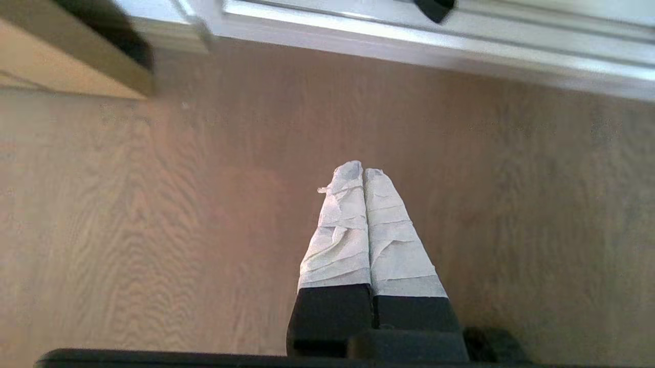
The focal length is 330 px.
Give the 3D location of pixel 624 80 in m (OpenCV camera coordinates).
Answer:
(0.557, -0.201, 0.620)

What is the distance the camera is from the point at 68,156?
549mm

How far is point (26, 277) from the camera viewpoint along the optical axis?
548 mm

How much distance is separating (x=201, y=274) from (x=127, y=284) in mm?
127

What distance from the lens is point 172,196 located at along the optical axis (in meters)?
0.567

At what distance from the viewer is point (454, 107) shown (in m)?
0.627

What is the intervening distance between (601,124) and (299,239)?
0.647 m

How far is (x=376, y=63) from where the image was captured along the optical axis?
2.011 ft

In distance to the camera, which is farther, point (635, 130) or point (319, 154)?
point (635, 130)

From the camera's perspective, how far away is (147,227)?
22.21 inches

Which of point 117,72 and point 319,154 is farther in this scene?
point 319,154

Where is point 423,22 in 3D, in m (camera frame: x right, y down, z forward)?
(0.155, -0.270, 0.540)

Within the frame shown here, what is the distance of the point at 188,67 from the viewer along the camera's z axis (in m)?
0.567

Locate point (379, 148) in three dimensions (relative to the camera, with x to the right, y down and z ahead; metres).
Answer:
(0.093, -0.070, 0.610)

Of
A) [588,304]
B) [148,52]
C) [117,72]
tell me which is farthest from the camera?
[588,304]

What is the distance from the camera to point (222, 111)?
0.574 meters

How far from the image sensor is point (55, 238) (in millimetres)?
550

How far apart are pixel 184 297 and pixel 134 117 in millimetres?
319

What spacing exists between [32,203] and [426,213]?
0.681 metres

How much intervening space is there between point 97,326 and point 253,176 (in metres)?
0.368

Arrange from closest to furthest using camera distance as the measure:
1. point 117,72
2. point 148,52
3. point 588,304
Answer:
point 117,72 < point 148,52 < point 588,304

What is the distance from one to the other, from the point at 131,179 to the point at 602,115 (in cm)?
90.7

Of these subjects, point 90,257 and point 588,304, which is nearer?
point 90,257
